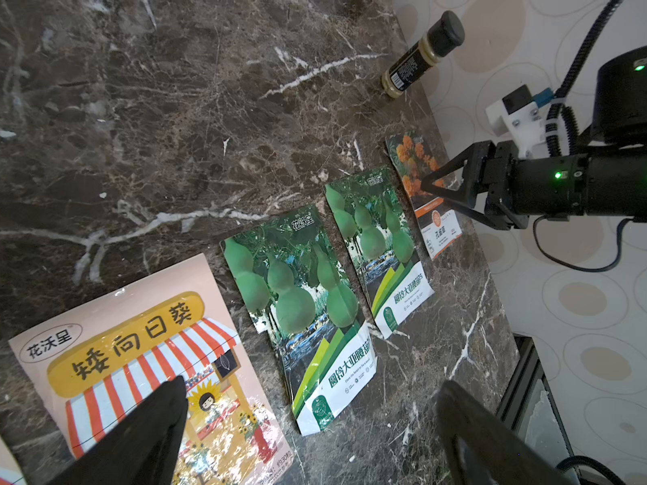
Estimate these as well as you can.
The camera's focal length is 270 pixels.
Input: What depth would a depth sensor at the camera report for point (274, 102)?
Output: About 282 mm.
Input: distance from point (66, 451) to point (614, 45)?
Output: About 678 mm, straight-line.
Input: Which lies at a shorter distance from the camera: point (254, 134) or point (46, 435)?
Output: Point (46, 435) is closer.
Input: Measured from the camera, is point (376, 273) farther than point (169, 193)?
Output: yep
